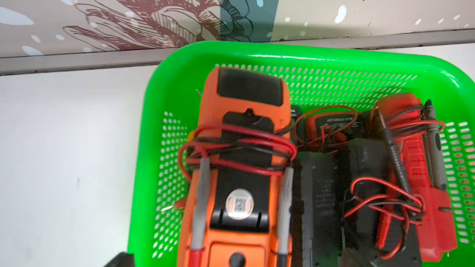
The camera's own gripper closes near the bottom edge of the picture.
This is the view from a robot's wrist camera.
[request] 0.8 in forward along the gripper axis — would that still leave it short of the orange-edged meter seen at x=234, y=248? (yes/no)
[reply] yes
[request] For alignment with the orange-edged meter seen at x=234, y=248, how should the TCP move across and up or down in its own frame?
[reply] left 0.1 in, down 1.7 in
